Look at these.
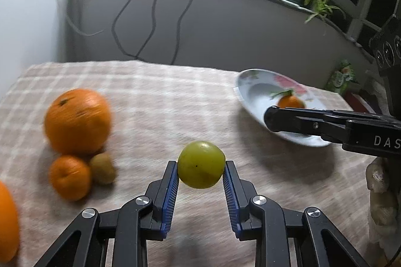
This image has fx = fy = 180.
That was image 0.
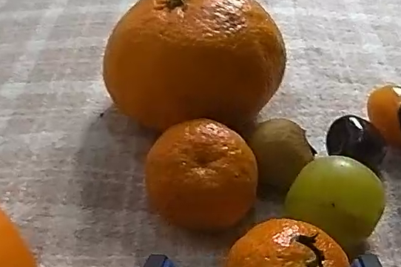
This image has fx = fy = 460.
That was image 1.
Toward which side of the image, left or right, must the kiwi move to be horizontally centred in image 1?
left
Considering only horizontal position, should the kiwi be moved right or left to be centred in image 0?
right
